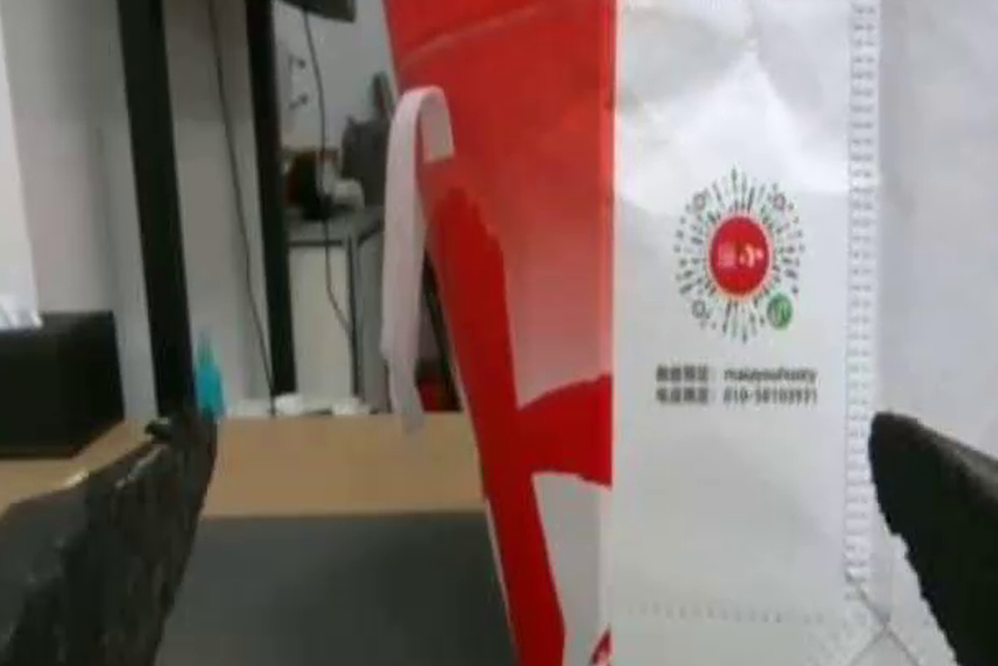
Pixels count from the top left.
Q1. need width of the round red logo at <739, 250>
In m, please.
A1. It measures about 0.022 metres.

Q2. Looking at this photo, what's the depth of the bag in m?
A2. Depth: 0.286 metres.

